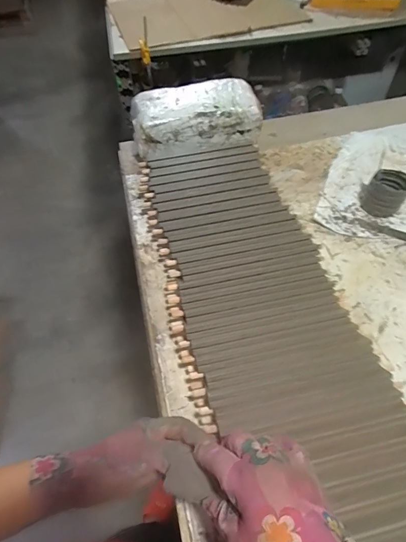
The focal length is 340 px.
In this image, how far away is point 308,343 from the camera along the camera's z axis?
40.9 centimetres

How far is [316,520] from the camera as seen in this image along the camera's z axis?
231 millimetres

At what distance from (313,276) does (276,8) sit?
3.937 ft

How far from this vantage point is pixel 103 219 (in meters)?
1.914

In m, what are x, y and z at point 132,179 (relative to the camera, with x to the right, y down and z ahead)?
(-0.139, -0.179, 0.672)

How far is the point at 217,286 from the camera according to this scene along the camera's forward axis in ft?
1.513

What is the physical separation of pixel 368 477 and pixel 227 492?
161 millimetres

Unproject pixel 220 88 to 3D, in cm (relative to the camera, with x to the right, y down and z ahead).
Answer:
(3.4, -34.8, 65.2)

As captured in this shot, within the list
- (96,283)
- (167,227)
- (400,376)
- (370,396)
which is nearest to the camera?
(370,396)

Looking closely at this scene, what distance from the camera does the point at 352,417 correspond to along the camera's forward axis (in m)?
0.356

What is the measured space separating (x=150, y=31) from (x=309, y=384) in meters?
1.359

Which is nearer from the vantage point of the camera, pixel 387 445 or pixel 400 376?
pixel 387 445

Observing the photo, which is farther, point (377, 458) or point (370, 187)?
point (370, 187)

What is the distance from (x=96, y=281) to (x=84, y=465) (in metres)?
1.489

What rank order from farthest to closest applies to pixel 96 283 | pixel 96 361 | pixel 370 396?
pixel 96 283, pixel 96 361, pixel 370 396

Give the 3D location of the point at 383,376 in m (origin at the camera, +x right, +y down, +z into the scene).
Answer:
(0.203, 0.119, 0.380)

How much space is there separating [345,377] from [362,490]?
10.7 cm

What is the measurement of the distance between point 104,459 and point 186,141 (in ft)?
1.798

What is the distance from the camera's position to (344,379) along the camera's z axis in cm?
37.9

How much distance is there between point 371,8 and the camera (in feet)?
3.741

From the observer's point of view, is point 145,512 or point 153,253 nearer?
point 153,253

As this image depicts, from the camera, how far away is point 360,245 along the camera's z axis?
56.4 centimetres

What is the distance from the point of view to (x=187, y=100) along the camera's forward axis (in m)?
0.635
